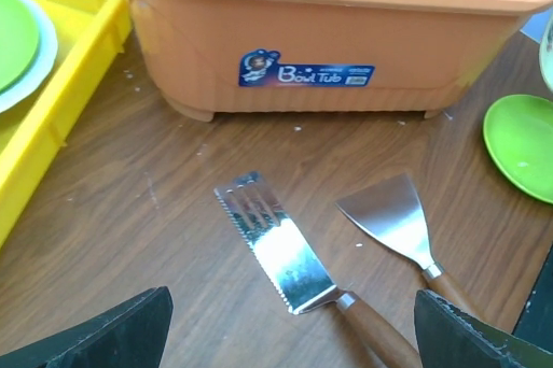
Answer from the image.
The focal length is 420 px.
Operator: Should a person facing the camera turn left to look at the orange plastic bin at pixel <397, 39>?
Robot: yes
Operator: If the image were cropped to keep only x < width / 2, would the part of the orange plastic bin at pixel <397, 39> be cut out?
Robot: yes
